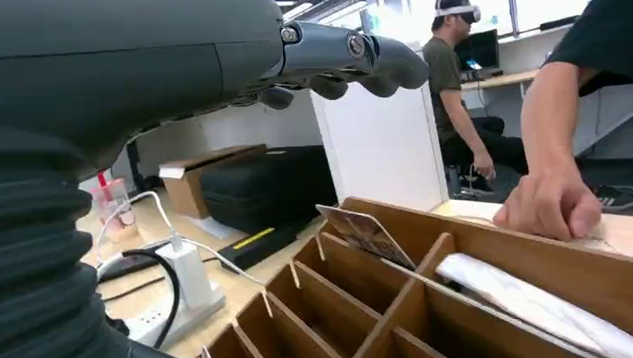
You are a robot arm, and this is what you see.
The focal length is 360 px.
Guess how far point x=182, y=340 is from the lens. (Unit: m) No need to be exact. 0.37 metres from the camera.
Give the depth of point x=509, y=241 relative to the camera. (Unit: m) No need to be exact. I'd estimate 0.15 metres.
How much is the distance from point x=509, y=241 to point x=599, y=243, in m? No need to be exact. 0.26 metres or so.
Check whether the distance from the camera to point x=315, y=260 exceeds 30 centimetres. no
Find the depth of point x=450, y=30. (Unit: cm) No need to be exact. Approximately 165 centimetres.
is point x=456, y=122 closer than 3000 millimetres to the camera yes
